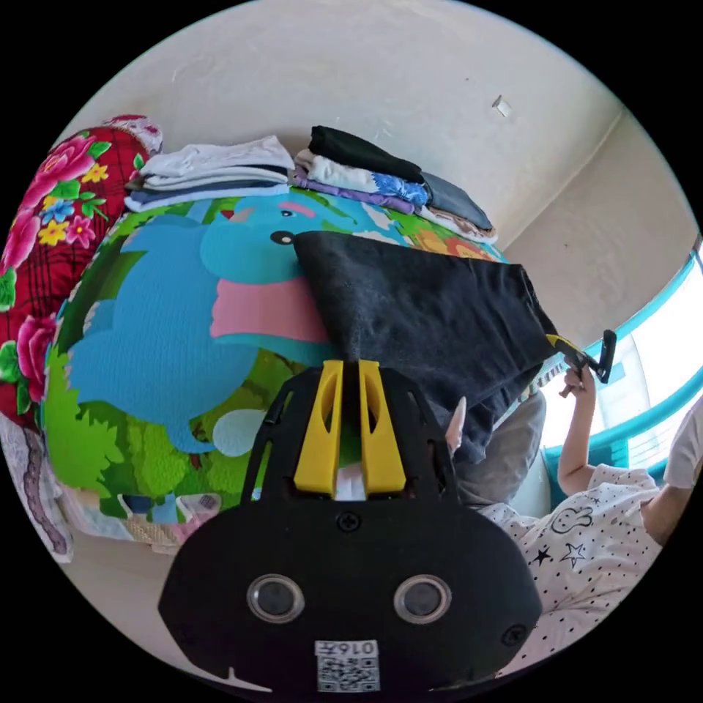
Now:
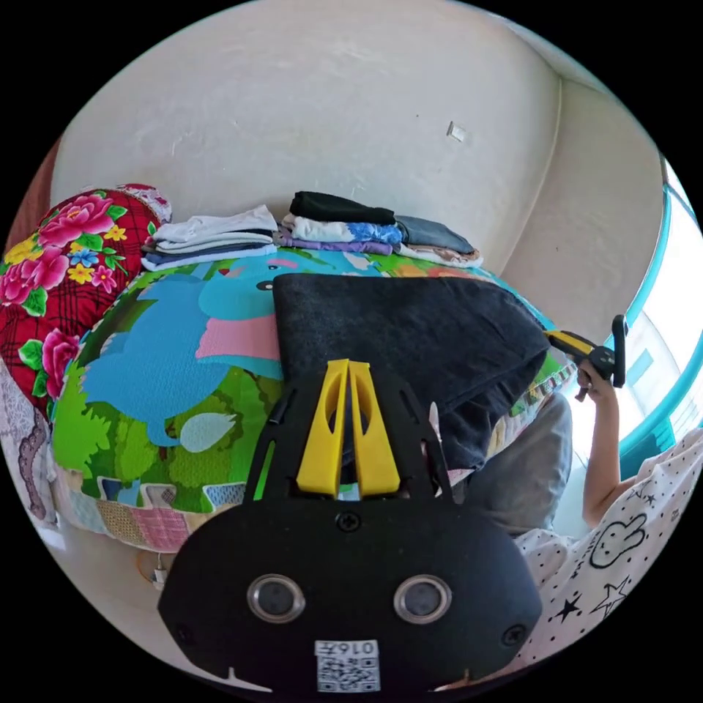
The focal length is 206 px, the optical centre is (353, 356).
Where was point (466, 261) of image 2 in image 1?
[482, 236]
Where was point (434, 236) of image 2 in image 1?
[456, 203]
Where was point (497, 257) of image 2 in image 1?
[507, 233]
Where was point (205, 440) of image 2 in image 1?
[244, 441]
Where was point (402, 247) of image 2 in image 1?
[423, 209]
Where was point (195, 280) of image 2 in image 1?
[192, 223]
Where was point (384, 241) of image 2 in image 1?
[408, 199]
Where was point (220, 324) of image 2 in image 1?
[234, 289]
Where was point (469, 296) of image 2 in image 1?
[489, 287]
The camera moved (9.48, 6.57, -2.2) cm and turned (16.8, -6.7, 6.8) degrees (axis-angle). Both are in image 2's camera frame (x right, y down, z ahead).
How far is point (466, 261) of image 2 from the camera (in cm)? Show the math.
Match in image 1: (482, 236)
Lens distortion: too large to triangulate
Depth by eye ≈ 91.2 cm
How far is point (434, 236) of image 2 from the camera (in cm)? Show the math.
Match in image 1: (456, 203)
Lens distortion: too large to triangulate
Depth by eye ≈ 85.5 cm
